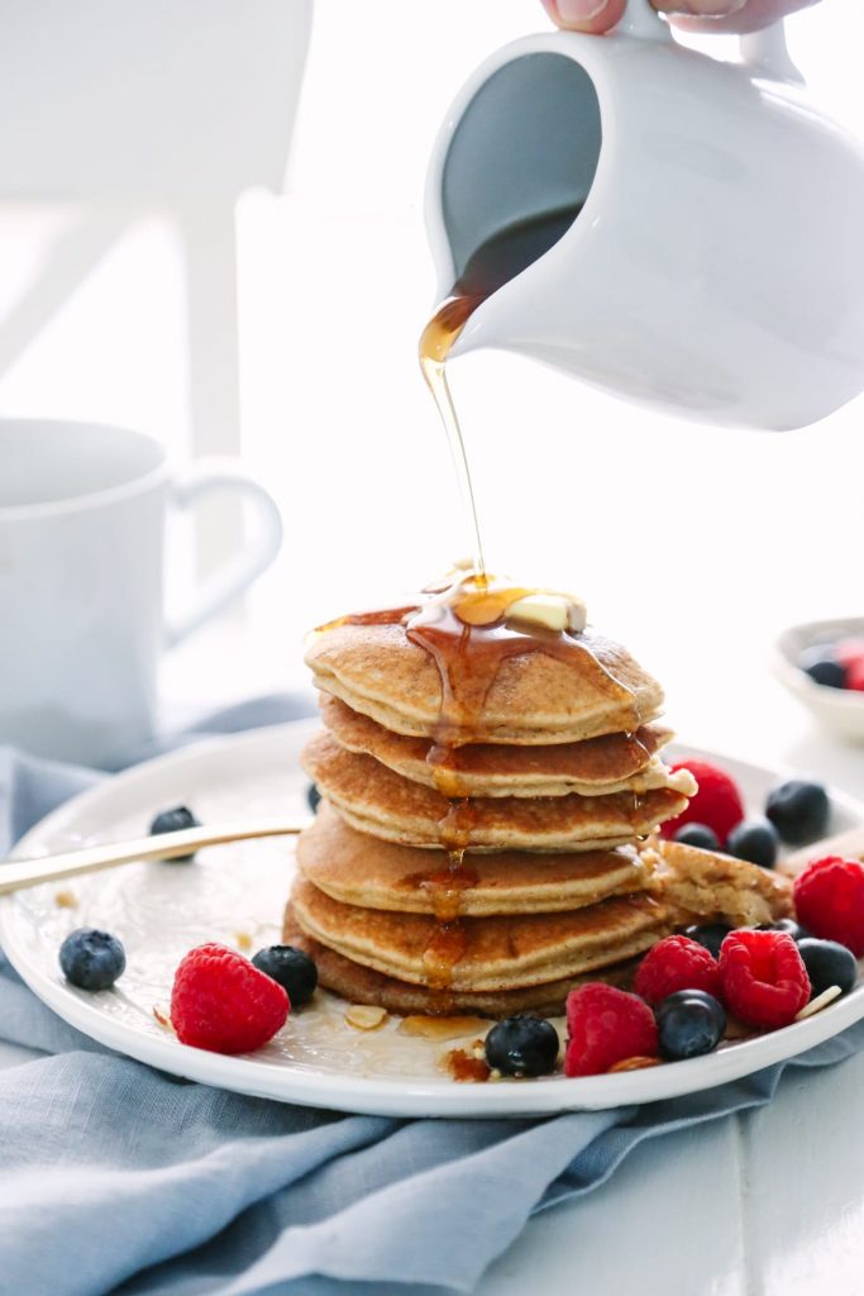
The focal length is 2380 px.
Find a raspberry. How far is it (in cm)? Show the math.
Pixel: (224, 1003)
Edge pixels: (173, 977), (278, 1028)
Size in pixels = sqrt((278 - 173)**2 + (1028 - 977)**2) = 117 px
True size ~ 2.5 cm
Depth = focal length * true size / size in pixels = 2380 * 2.5 / 117 = 50.9 cm
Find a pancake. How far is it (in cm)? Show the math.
Pixel: (480, 814)
Edge pixels: (309, 775), (677, 814)
Size in pixels = sqrt((677 - 309)**2 + (814 - 775)**2) = 370 px
True size ~ 8.4 cm
Depth = focal length * true size / size in pixels = 2380 * 8.4 / 370 = 54.0 cm
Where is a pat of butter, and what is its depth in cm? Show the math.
Pixel: (549, 610)
Edge pixels: (509, 606), (586, 615)
Size in pixels = sqrt((586 - 509)**2 + (615 - 606)**2) = 78 px
True size ~ 1.8 cm
Depth = focal length * true size / size in pixels = 2380 * 1.8 / 78 = 54.9 cm
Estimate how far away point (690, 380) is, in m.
0.498
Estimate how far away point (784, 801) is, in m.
0.622
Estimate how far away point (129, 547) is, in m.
0.681
